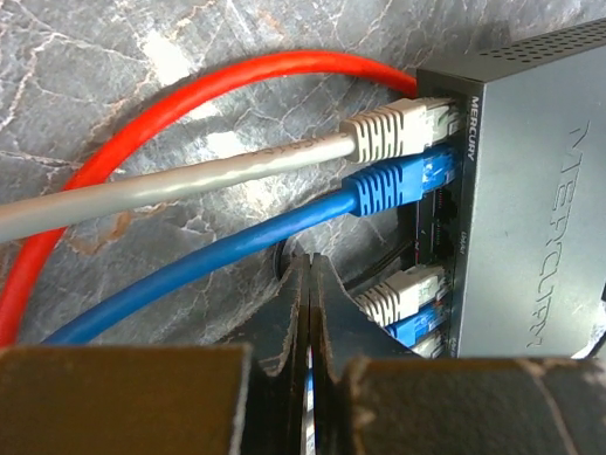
Q1. What is the true 3D distance from the spot at (x=558, y=7) to the spot at (x=109, y=277)? (in centimetres) Number only.
A1. 20.1

Q2. Which is at less depth: the spot at (x=109, y=277) or the spot at (x=544, y=242)?
A2. spot at (x=109, y=277)

Q3. Which lies at a shorter distance from the camera: the spot at (x=138, y=12) or the spot at (x=567, y=311)?
A3. spot at (x=138, y=12)

